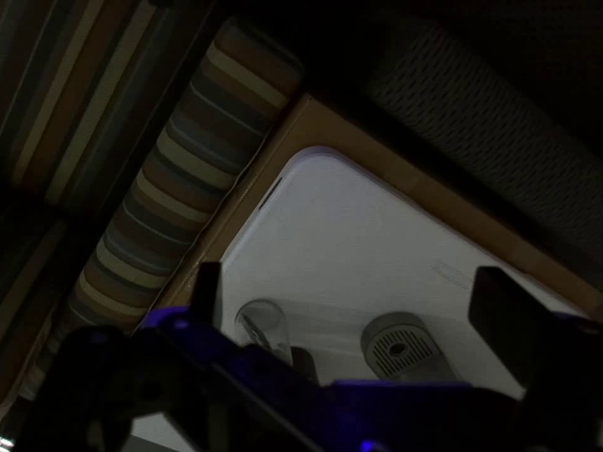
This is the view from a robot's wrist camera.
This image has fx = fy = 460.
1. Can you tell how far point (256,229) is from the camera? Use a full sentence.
The range from the camera to point (256,229) is 0.641 m.
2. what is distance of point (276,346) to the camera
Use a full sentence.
From the lens, point (276,346) is about 0.642 m away.
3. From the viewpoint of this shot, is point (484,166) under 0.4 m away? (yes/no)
no
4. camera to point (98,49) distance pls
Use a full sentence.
The depth of point (98,49) is 0.747 m.
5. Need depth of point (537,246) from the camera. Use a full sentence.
The camera is separated from point (537,246) by 0.785 m.
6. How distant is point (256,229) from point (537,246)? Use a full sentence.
Point (537,246) and point (256,229) are 0.471 m apart.
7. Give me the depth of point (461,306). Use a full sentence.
The range from the camera to point (461,306) is 0.742 m.
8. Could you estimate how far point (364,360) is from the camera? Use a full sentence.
The distance from the camera to point (364,360) is 0.760 m.
